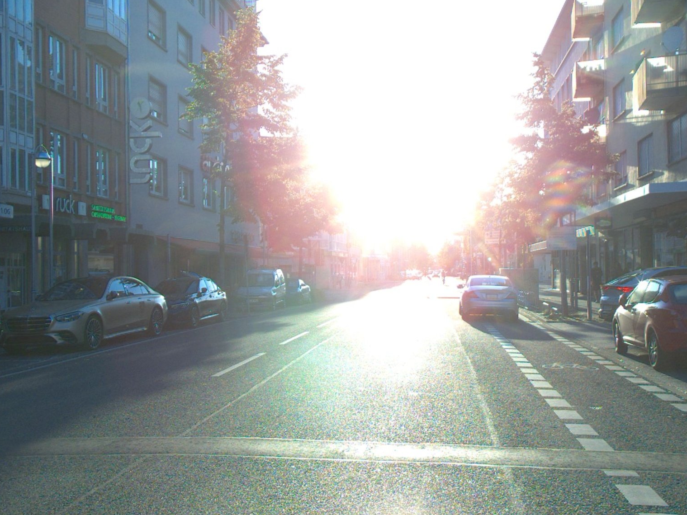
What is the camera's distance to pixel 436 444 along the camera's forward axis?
22.4ft

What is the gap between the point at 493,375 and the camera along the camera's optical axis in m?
11.8

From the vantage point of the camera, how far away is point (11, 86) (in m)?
19.6

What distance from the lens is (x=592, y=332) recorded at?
21.0 m

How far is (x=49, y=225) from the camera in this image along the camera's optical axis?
22.0 meters

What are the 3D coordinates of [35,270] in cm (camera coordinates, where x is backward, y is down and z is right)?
(-2124, 36, -886)

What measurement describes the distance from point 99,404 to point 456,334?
1170 cm

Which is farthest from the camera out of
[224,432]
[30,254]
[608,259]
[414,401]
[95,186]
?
[608,259]

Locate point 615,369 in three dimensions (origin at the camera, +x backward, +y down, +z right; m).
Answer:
(-12.69, 1.87, 4.78)

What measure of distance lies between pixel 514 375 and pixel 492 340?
6.51 m

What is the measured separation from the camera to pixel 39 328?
14812mm

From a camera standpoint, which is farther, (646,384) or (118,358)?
(118,358)

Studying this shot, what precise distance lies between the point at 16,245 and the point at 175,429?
49.0 ft

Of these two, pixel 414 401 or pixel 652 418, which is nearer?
pixel 652 418

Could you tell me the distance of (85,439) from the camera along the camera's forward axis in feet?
24.1

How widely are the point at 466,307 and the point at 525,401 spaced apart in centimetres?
1434

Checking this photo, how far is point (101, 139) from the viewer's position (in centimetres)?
2564

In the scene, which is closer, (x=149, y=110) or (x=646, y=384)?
(x=646, y=384)

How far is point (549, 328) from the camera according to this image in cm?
2272

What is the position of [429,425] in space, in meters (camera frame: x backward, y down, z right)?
(-7.89, 1.74, 0.94)

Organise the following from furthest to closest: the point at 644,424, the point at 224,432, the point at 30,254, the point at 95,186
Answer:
the point at 95,186
the point at 30,254
the point at 644,424
the point at 224,432

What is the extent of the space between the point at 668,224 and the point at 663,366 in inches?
668

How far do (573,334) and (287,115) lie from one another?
13.4m
